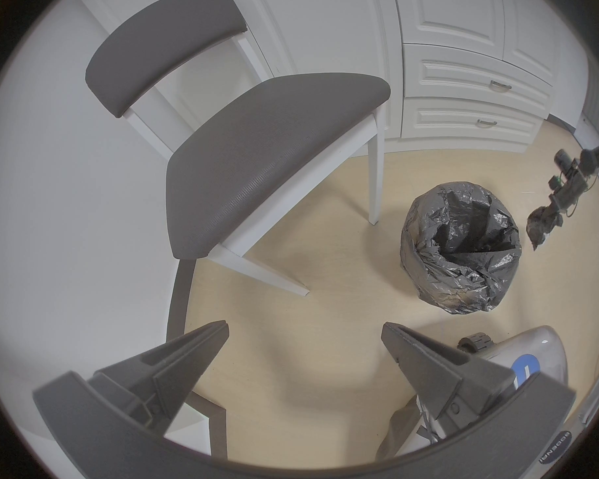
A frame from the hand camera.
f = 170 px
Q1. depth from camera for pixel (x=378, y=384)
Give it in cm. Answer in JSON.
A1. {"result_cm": 35.5}

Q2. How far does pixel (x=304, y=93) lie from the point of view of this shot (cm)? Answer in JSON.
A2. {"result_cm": 22.4}

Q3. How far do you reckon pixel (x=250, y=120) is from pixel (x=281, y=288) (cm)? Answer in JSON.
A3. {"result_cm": 49.5}

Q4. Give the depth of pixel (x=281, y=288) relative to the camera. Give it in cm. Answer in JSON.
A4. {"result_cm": 57.4}

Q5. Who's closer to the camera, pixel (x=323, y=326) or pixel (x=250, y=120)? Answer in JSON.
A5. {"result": "pixel (x=250, y=120)"}

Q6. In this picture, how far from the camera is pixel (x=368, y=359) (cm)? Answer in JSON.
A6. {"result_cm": 39.5}

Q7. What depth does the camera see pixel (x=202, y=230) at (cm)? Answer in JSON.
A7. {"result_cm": 15.9}

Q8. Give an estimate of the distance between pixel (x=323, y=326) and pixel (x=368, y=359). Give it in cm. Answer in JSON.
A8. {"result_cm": 16.4}

